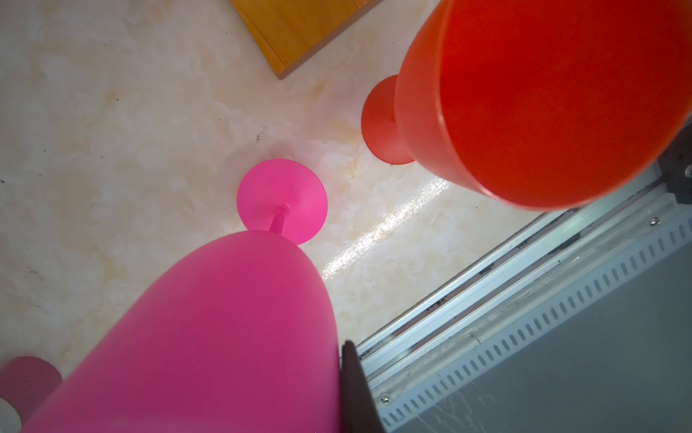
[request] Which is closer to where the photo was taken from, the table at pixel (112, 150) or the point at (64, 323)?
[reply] the table at pixel (112, 150)
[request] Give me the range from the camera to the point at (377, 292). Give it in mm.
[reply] 272 millimetres
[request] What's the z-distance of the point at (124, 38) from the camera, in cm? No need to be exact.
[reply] 20 centimetres
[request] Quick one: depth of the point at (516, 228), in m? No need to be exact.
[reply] 0.26 metres
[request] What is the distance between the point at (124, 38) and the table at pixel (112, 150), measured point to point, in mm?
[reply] 90 millimetres
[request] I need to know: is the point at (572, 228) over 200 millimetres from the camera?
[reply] yes
